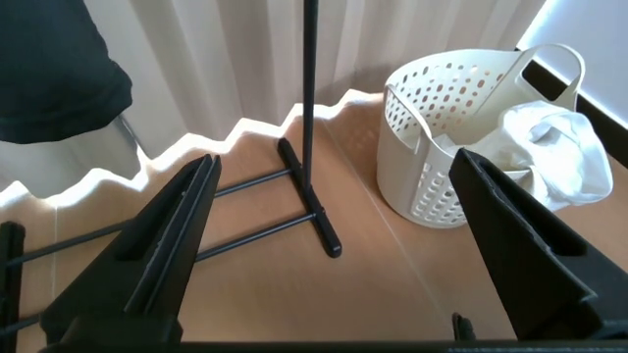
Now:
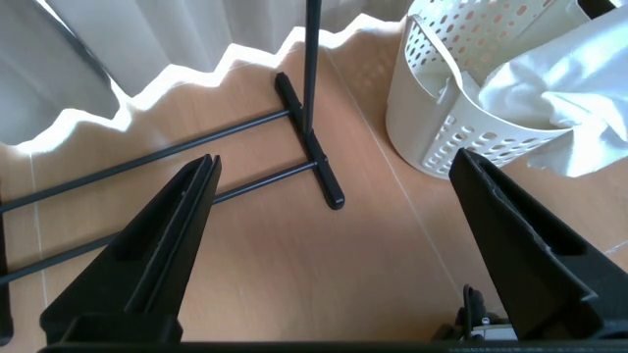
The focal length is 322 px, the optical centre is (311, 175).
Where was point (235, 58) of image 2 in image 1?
[244, 129]
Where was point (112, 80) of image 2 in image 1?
[138, 145]
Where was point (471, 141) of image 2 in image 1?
[447, 185]
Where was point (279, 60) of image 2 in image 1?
[283, 131]
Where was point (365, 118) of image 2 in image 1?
[358, 176]
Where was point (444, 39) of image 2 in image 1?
[420, 107]
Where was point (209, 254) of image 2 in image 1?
[213, 301]
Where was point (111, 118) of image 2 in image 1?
[131, 178]
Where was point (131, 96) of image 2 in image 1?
[151, 159]
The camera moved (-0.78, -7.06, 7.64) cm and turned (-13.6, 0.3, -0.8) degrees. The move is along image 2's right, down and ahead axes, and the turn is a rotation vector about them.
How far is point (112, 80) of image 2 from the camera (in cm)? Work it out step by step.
Same point in image 1: (138, 145)
Lens distortion: small
Corrected for the turn = (138, 145) rotated by (13.6, -0.3, 0.8) degrees = (127, 62)
Shift in y = 62 − 80 = -18 px
Pixels from centre = 62 − 175 = -113 px
Depth = (focal length × move down − pixels from centre × move ahead) / shift = (322 × (-7.06) − (-113) × 7.64) / (-18) = (-2273.32 − (-863.32)) / (-18) = -1410 / (-18) = 78.3 cm
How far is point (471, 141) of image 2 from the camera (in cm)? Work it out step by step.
Same point in image 1: (447, 185)
Lens distortion: small
Corrected for the turn = (447, 185) rotated by (13.6, -0.3, 0.8) degrees = (448, 110)
Shift in y = 110 − 141 = -31 px
Pixels from centre = 110 − 175 = -65 px
Depth = (focal length × move down − pixels from centre × move ahead) / shift = (322 × (-7.06) − (-65) × 7.64) / (-31) = (-2273.32 − (-496.6)) / (-31) = -1776.72 / (-31) = 57.3 cm
